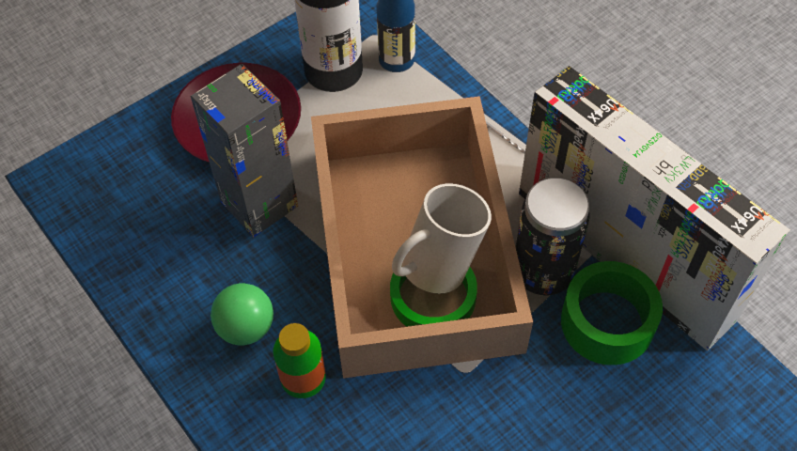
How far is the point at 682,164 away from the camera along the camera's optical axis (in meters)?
1.017

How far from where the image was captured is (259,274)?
1177 millimetres

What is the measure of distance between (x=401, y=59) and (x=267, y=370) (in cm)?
44.4

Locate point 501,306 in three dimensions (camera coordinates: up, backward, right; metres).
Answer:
(-0.090, -1.147, 0.114)

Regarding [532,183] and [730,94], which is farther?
[730,94]

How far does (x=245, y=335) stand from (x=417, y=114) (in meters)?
0.329

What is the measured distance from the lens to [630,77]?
2.335m

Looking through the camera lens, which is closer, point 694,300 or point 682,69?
point 694,300

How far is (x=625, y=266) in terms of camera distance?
112.1cm

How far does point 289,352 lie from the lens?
102.2cm

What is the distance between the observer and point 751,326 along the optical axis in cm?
199.9

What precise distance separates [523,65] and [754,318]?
2.516 feet

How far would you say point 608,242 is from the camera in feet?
3.735

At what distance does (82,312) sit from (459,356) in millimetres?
1160

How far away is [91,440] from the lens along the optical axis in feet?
6.213

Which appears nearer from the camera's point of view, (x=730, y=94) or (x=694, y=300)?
(x=694, y=300)

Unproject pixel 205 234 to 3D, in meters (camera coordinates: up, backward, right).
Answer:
(-0.010, -1.207, -0.226)

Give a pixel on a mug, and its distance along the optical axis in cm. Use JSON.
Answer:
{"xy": [441, 248], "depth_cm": 105.8}
